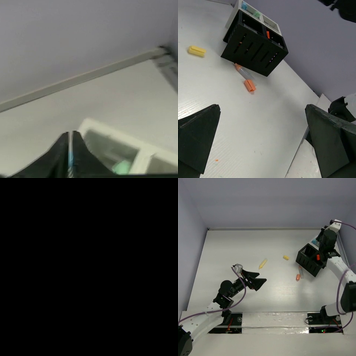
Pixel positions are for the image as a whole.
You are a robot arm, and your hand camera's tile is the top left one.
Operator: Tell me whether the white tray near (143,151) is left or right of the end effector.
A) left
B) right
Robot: B
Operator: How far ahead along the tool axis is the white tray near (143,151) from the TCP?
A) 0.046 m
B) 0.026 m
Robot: A
